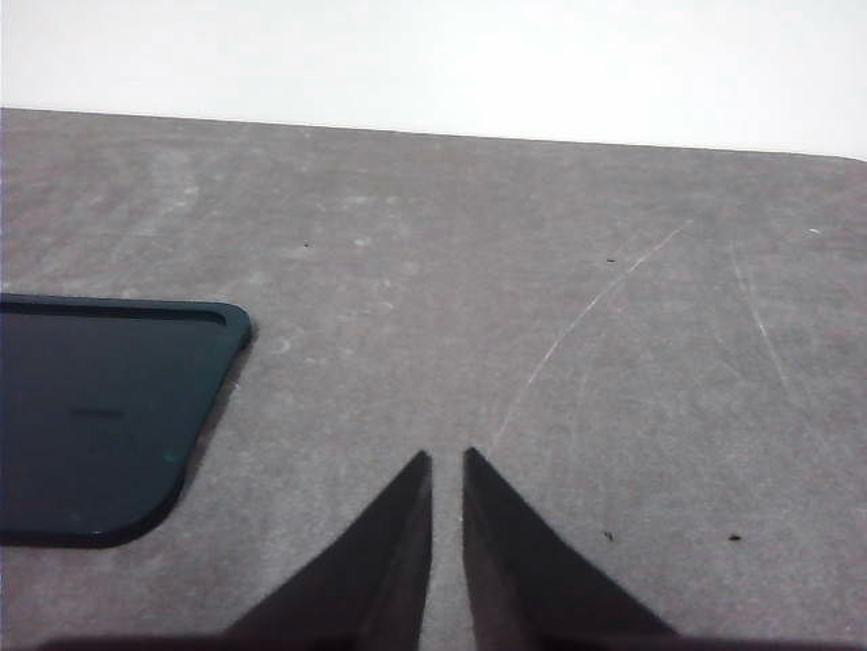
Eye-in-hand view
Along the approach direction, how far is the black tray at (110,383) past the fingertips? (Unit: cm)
Looks like 17.0 cm.
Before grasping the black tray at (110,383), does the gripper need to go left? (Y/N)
Y
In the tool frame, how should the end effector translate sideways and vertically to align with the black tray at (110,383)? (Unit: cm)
The gripper should go 16.6 cm left and 6.6 cm down.
